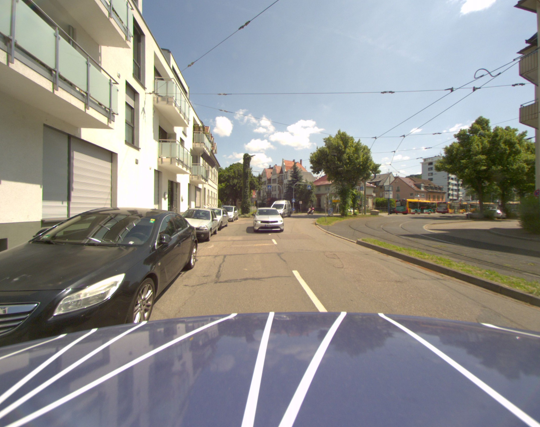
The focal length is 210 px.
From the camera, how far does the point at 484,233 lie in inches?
601

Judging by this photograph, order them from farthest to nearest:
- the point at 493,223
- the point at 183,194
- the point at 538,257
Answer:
1. the point at 493,223
2. the point at 183,194
3. the point at 538,257

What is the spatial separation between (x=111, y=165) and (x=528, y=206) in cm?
2136

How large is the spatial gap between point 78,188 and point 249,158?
2335 cm

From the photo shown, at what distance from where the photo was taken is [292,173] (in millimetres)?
61226

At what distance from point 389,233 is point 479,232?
7987 mm

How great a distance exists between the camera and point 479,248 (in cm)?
853

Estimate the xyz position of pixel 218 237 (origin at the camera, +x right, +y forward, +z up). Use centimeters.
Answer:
(-278, 1155, -129)

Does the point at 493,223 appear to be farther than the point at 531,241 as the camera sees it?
Yes

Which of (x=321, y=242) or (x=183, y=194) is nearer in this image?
(x=321, y=242)

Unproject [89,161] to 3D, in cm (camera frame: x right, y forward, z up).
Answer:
(-587, 692, 170)

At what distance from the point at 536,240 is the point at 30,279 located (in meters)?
18.9

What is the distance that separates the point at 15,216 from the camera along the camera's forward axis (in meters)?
4.65

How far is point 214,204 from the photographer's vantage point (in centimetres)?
3129

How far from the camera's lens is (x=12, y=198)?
457 centimetres

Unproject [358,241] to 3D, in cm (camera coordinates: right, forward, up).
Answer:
(435, 1039, -137)

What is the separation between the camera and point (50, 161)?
5611mm

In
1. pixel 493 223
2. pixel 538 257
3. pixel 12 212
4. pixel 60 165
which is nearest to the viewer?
pixel 12 212

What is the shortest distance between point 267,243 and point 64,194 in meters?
6.97

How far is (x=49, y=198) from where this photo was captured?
5583mm

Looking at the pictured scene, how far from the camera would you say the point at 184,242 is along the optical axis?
4710 millimetres

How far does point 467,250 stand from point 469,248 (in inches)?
16.8

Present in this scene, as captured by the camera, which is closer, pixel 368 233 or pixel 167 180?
pixel 167 180
